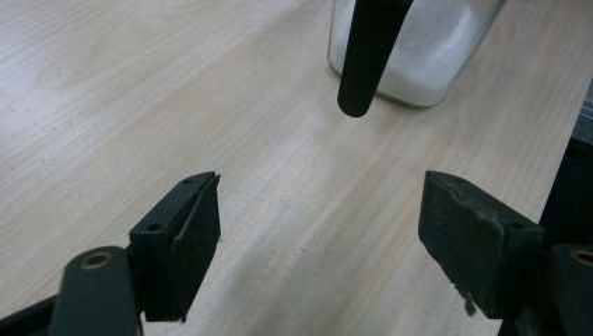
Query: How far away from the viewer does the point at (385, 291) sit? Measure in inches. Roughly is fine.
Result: 5 inches
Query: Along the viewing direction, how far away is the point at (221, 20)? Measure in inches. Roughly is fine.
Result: 8 inches
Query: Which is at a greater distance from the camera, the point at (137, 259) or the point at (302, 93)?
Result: The point at (302, 93)
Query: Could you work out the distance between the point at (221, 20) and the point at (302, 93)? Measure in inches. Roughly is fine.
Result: 3 inches
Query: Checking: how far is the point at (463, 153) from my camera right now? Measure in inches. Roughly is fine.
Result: 6 inches
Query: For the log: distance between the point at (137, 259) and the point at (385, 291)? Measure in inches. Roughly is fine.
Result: 4 inches
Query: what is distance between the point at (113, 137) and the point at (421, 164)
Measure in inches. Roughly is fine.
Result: 6 inches
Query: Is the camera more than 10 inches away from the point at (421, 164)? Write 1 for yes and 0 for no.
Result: 0
